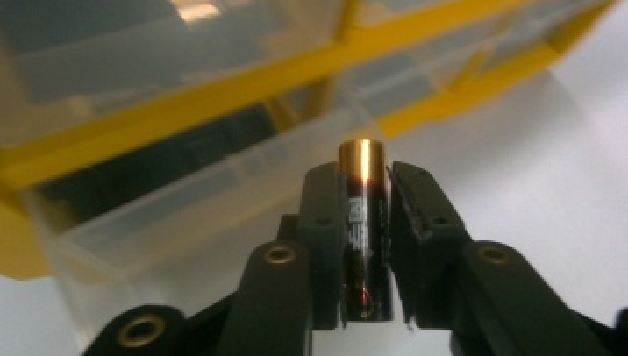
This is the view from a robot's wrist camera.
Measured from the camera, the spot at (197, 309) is 207 millimeters away.
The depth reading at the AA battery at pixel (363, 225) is 93 millimeters.
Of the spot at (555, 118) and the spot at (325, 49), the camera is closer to the spot at (325, 49).
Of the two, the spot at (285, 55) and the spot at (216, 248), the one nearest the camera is the spot at (285, 55).
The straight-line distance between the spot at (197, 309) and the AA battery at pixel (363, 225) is 148 millimeters.
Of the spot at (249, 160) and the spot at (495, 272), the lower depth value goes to the spot at (495, 272).
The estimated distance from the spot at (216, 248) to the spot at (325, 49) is 133 millimeters.
